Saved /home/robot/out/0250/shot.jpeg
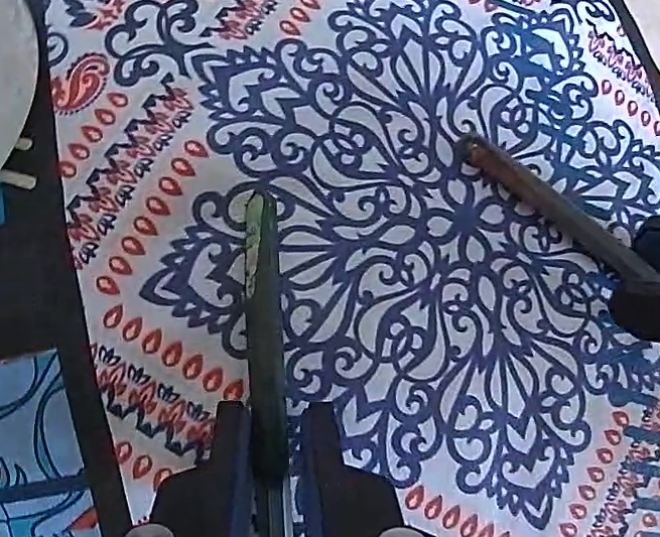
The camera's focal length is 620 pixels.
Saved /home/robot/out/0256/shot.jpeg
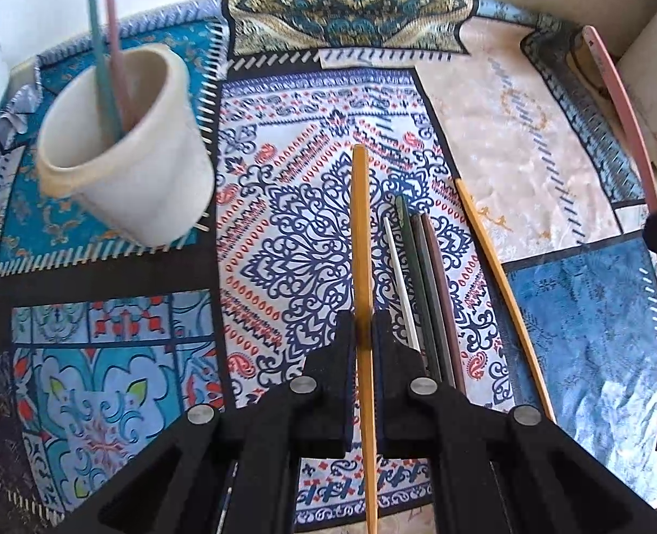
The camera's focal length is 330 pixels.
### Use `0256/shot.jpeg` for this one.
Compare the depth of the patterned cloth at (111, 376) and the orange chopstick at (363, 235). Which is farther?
The patterned cloth.

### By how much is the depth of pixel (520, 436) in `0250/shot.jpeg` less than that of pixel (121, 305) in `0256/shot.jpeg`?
4.8 cm.

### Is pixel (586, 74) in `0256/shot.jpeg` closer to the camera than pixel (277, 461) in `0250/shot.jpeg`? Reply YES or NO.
NO.

